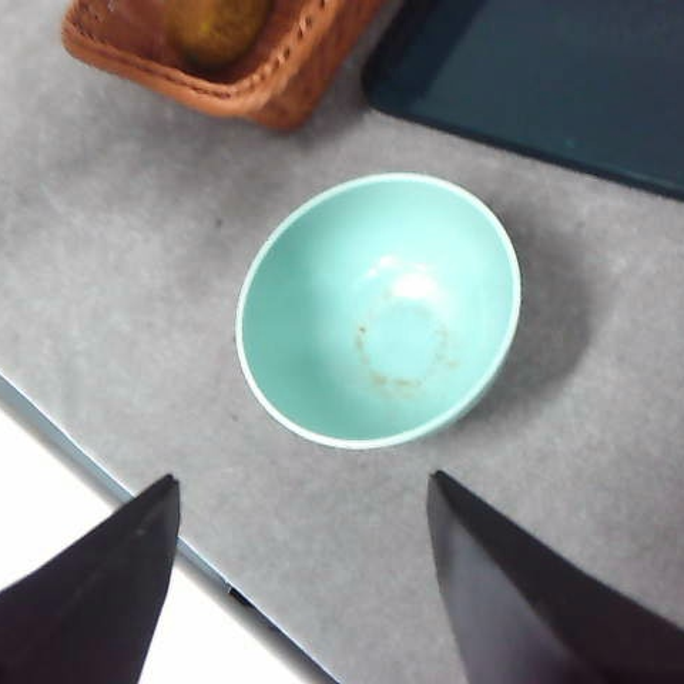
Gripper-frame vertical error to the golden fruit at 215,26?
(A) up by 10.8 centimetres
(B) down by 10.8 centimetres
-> (A)
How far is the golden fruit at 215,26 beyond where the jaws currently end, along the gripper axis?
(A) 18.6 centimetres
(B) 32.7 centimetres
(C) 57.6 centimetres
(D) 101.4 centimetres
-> (B)
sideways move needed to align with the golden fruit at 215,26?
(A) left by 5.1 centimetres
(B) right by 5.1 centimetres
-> (A)
